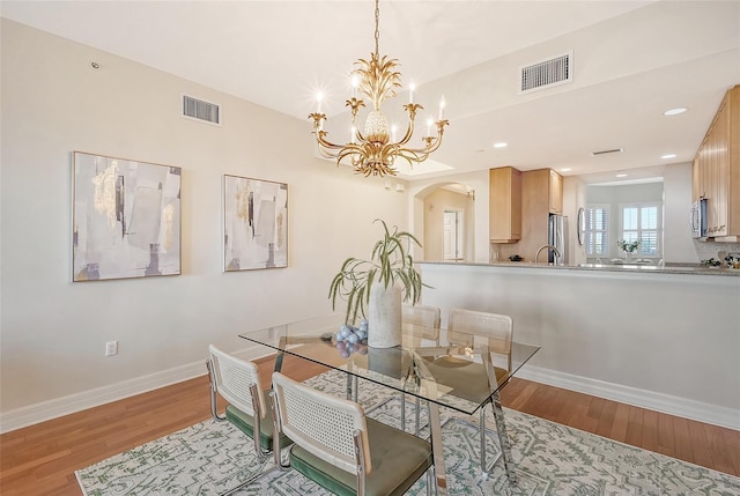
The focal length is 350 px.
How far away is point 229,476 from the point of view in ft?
6.43

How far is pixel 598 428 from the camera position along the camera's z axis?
8.01 feet

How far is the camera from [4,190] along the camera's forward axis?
2424mm

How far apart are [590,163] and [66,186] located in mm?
6173

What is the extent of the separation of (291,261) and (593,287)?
3212 millimetres

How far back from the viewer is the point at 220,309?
3641mm

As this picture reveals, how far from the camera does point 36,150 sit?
2555mm

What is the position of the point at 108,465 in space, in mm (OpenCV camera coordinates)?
(-1565, 1299, 2068)

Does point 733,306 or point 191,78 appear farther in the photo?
point 191,78

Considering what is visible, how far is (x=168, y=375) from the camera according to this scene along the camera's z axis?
3242 mm

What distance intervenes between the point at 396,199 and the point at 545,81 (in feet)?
12.0

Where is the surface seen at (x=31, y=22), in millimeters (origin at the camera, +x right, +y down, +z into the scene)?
(-2428, -1619, 2484)

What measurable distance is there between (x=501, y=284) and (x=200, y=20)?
341 centimetres

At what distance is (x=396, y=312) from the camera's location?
2006 mm

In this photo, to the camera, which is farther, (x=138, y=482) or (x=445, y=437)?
(x=445, y=437)

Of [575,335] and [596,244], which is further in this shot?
[596,244]

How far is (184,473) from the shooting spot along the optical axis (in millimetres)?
1988

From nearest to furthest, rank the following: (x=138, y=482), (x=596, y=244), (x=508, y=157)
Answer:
(x=138, y=482)
(x=508, y=157)
(x=596, y=244)

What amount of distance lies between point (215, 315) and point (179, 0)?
271 cm

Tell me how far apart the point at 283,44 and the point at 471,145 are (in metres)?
2.34

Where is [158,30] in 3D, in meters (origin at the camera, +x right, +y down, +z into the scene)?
(-1.59, -1.64, 2.61)

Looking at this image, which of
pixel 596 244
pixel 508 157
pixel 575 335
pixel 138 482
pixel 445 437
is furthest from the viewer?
pixel 596 244

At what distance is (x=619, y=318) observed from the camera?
2.90m
